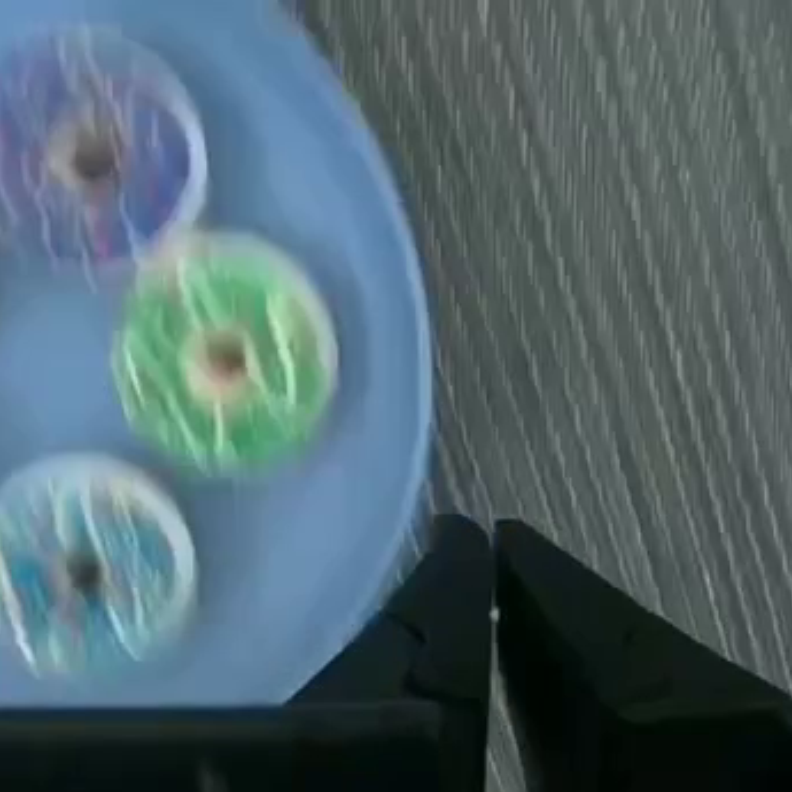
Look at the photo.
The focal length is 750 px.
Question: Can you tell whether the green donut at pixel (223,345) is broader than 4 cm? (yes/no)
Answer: Yes.

